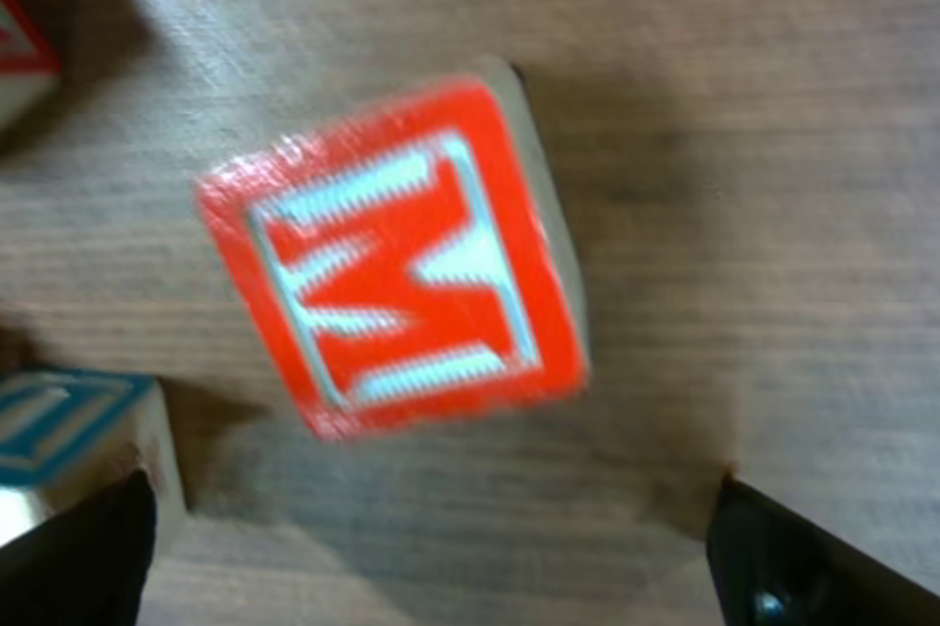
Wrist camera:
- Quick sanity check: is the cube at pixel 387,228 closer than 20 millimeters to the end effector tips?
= no
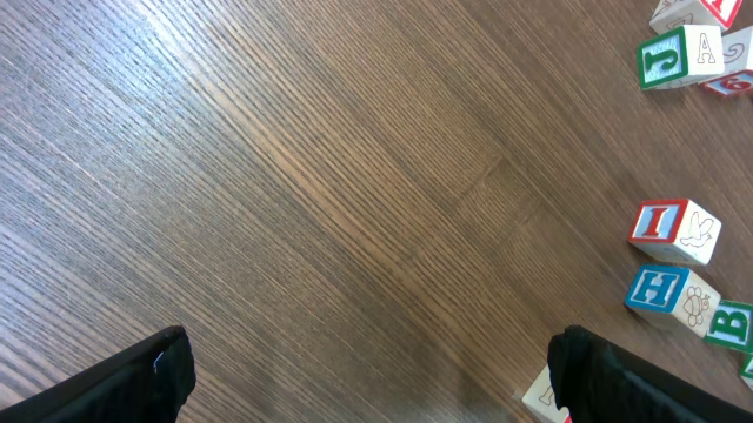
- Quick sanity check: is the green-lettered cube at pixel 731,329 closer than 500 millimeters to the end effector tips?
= yes
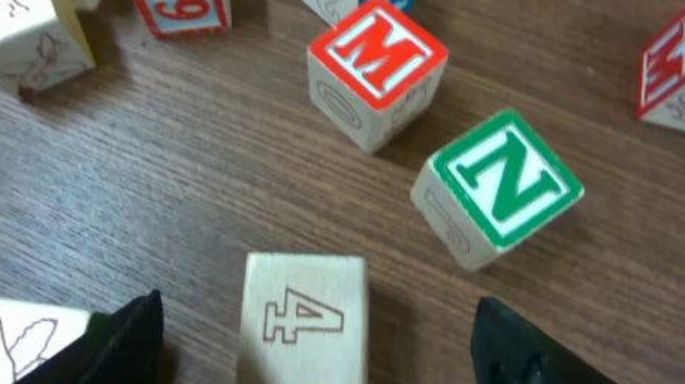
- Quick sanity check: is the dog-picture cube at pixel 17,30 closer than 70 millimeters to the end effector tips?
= no
